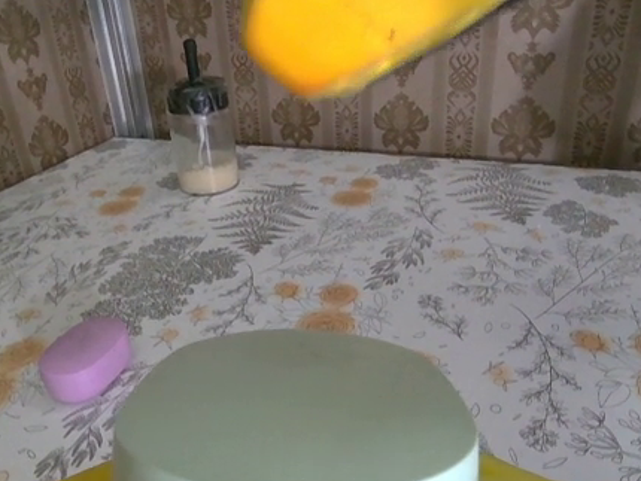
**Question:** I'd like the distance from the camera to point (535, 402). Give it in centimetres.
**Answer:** 31.4 cm.

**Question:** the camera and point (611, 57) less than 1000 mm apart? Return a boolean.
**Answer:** True

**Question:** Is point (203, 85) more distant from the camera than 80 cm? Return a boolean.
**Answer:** False

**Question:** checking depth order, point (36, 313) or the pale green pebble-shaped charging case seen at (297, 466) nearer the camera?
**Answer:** The pale green pebble-shaped charging case seen at (297, 466).

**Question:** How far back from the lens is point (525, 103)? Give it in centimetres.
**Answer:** About 66.5 cm.

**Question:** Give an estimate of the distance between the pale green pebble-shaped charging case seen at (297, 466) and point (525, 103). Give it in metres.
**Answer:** They're about 0.679 m apart.

